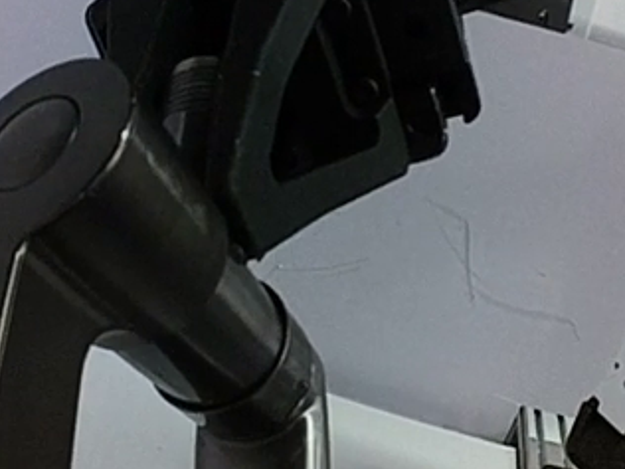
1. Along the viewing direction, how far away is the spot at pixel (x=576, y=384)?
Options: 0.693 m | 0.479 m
0.693 m
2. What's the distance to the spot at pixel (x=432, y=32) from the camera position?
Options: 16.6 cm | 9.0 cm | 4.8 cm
16.6 cm
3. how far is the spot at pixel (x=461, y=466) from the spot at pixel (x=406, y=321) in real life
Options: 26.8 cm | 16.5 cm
16.5 cm
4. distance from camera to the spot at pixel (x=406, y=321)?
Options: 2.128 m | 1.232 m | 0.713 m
0.713 m
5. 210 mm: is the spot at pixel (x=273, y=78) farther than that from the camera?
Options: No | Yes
No
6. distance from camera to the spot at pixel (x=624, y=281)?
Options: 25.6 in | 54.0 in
25.6 in
